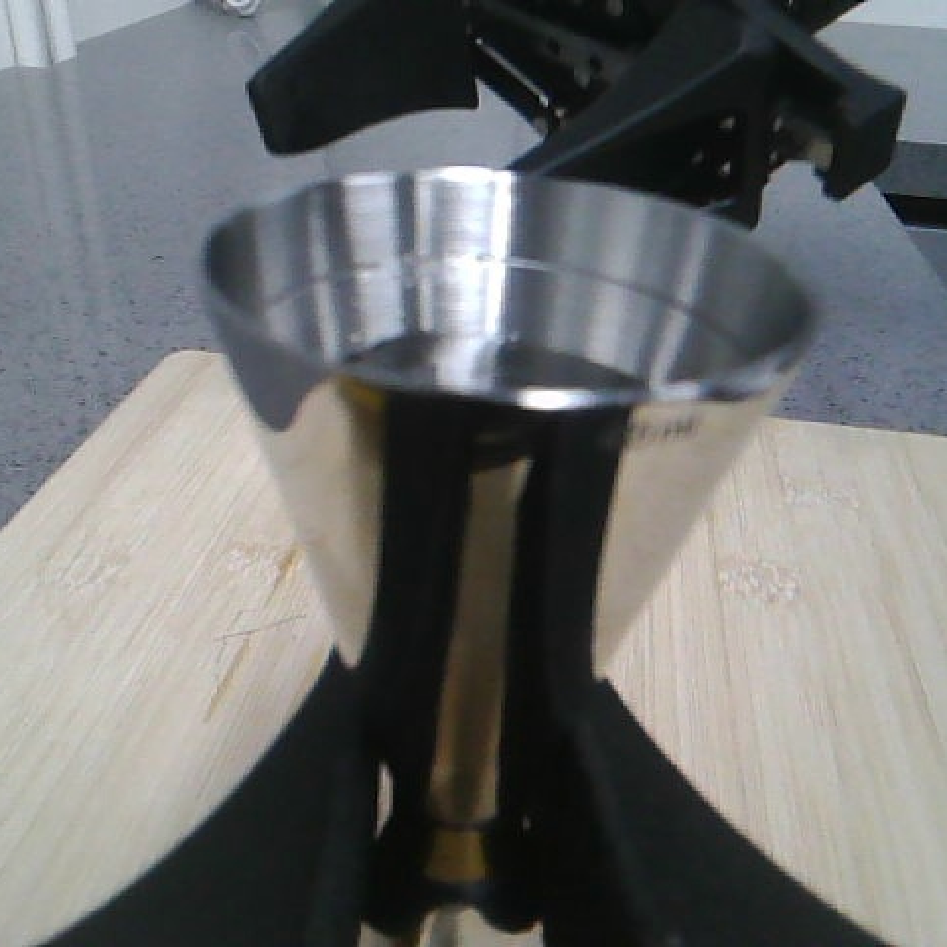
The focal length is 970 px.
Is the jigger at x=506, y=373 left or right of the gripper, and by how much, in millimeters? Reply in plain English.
Laterally, the jigger lies away from the gripper tips by 5 mm right.
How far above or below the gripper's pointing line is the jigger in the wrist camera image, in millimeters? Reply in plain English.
In the wrist view, the vertical jog that puts the tool tip in line with the jigger is 40 mm up.
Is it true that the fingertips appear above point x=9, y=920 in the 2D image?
Yes.
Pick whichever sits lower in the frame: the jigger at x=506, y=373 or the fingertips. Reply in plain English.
In the frame, the fingertips appear lower than the jigger at x=506, y=373.
